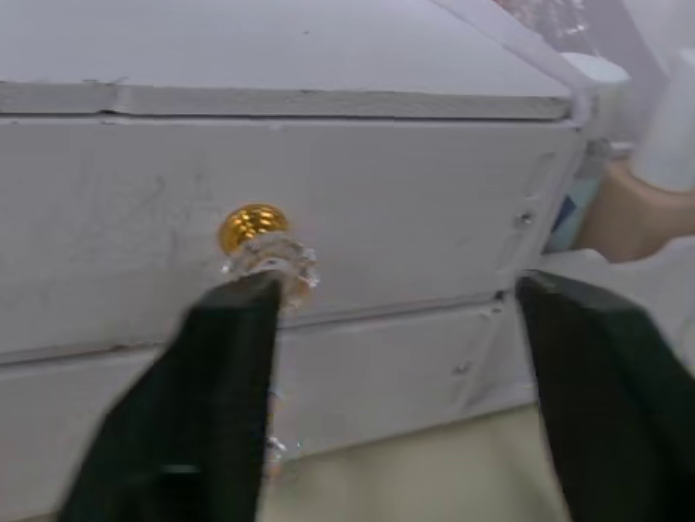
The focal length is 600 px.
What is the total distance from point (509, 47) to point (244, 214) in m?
0.094

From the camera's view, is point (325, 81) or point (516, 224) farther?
point (516, 224)

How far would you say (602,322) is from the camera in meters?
0.072

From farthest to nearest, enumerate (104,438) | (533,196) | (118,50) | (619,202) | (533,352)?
1. (619,202)
2. (533,196)
3. (118,50)
4. (533,352)
5. (104,438)

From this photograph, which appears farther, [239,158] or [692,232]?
[692,232]

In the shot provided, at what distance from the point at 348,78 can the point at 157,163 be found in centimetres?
4.2

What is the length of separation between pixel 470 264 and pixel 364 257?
32 millimetres

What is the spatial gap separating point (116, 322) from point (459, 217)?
0.081 meters

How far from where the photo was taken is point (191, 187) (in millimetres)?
114

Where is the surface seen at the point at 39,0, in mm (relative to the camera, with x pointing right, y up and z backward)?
(-71, 60, -134)

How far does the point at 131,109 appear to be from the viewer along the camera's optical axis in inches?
4.01

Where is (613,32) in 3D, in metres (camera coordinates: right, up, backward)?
(0.116, 0.100, -0.257)

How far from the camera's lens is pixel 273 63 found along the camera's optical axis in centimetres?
12.2

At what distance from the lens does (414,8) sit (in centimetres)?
18.5

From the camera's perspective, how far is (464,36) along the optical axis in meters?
0.166

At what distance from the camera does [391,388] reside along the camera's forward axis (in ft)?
0.573

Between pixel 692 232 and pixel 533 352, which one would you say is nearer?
pixel 533 352

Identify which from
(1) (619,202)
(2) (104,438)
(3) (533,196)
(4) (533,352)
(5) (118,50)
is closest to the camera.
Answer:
(2) (104,438)

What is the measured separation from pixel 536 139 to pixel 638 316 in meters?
0.073

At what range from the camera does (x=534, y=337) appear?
8.8 centimetres

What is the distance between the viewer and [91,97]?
3.89 inches

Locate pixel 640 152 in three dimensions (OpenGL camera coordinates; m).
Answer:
(0.104, 0.039, -0.210)

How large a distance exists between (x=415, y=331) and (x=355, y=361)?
18 millimetres
